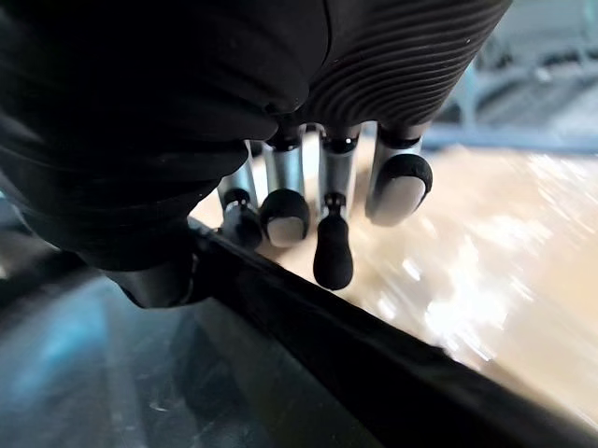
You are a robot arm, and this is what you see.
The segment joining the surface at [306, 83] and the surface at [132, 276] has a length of 3 inches.
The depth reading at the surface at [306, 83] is 3 inches.
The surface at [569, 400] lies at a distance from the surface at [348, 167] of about 6 inches.
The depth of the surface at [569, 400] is 5 inches.
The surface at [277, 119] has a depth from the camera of 3 inches.
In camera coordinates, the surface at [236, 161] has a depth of 3 inches.
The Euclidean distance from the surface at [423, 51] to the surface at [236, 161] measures 2 inches.
